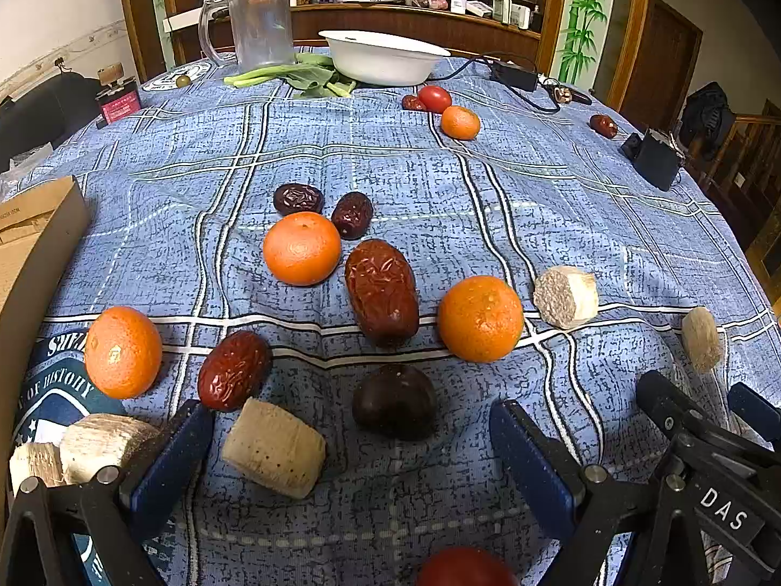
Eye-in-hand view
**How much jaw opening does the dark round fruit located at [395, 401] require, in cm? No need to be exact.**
3 cm

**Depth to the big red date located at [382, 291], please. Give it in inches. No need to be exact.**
5 in

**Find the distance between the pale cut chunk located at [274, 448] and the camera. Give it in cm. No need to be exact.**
8 cm

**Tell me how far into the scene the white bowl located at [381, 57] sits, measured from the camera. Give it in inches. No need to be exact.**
10 in

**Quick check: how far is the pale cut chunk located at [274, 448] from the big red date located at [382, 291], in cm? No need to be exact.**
7 cm

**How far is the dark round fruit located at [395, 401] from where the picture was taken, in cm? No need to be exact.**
10 cm

